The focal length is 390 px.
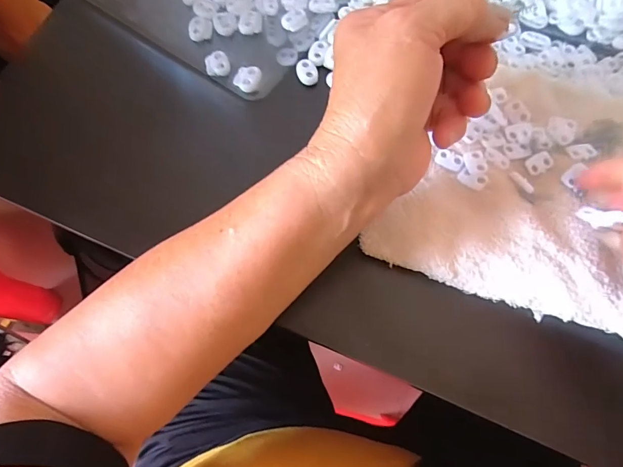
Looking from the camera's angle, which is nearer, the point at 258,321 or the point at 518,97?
the point at 258,321

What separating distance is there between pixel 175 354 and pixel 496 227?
21.1 cm

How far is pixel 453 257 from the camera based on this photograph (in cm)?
25.4

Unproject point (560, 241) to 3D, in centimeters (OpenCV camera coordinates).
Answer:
(15.4, 0.5, 25.7)

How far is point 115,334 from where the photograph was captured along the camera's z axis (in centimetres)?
19.8

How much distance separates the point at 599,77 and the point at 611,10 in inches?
1.99

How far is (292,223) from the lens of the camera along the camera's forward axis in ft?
0.620

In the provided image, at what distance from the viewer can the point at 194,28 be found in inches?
12.36

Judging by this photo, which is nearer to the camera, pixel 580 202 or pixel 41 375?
pixel 41 375

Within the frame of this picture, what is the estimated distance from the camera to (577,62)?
1.034 ft

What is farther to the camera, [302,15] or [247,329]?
[302,15]

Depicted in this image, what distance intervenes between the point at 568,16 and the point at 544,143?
0.113 metres

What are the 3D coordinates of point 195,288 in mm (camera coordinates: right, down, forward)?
(-60, 28, 197)

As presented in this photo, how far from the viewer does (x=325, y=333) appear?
0.866 feet

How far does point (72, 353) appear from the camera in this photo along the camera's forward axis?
0.201 metres

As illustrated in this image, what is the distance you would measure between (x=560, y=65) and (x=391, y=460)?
326mm

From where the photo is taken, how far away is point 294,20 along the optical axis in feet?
1.057

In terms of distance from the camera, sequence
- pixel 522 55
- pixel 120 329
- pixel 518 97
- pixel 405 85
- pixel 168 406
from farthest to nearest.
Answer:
pixel 522 55
pixel 518 97
pixel 168 406
pixel 120 329
pixel 405 85

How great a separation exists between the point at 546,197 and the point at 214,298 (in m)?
0.228

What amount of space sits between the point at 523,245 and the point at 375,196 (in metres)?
0.120

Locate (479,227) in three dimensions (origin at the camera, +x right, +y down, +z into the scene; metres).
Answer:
(0.108, -0.004, 0.261)

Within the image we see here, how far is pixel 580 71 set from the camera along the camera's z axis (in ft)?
1.019

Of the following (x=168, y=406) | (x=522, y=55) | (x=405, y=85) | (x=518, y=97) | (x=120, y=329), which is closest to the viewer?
(x=405, y=85)
